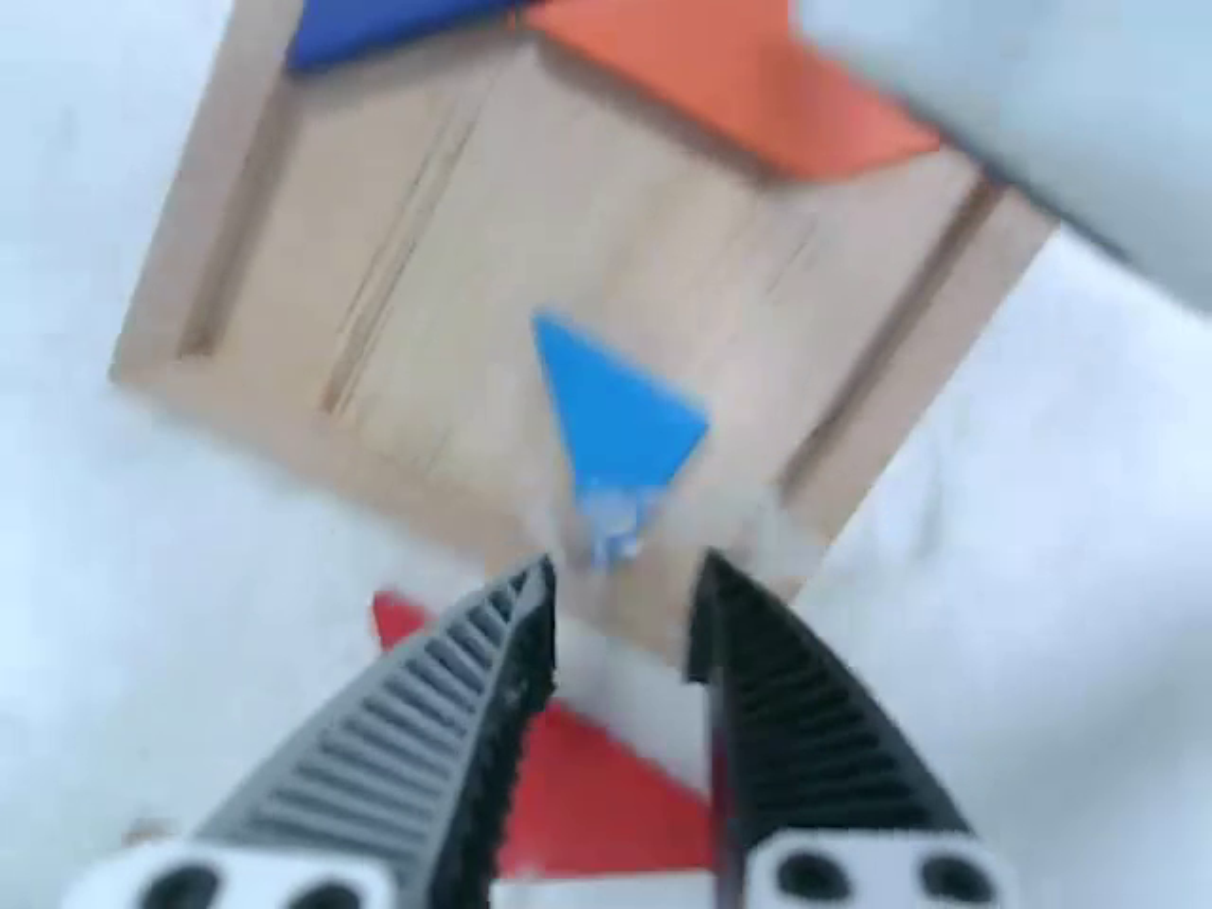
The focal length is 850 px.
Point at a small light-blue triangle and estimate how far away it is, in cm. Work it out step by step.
Pixel: (616, 415)
Opposite edges: (560, 443), (698, 410)
Apparent span = sqrt((698 - 560)^2 + (443 - 410)^2) = 142 px
True span ≈ 2.5 cm
Depth = focal length * true span / apparent span = 850 * 2.5 / 142 = 15.0 cm
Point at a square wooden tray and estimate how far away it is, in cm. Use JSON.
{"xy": [199, 285], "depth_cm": 15.0}
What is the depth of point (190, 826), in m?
0.188
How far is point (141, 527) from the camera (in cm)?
16.7
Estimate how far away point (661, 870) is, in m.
0.182
